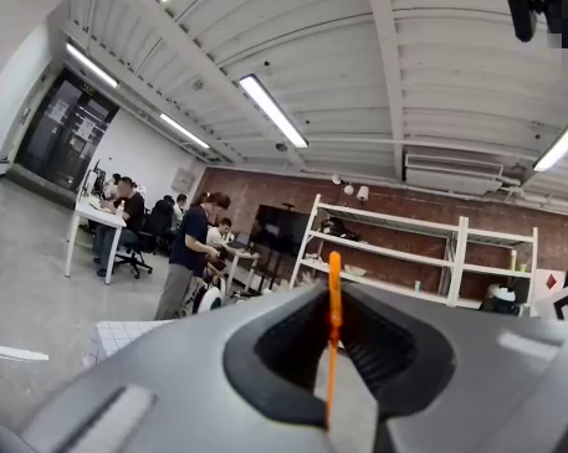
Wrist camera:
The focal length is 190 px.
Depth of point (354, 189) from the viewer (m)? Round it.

3.12 metres, roughly.

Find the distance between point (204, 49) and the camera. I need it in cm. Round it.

It's 163 centimetres away.

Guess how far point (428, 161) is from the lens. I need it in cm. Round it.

It's roughly 187 centimetres from the lens.

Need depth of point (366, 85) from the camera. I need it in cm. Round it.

Approximately 141 centimetres.

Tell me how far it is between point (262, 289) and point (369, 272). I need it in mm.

It's about 1906 millimetres.

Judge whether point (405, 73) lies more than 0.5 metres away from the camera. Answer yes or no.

yes

